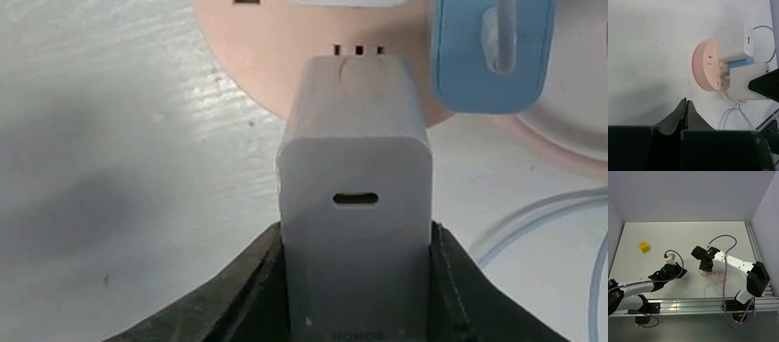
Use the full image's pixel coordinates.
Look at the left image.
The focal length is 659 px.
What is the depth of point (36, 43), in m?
0.227
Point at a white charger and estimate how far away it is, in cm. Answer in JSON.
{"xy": [358, 182], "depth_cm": 12.1}
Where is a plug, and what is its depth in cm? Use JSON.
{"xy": [488, 0], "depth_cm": 14.3}
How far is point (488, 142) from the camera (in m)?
0.240
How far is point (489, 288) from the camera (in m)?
0.106
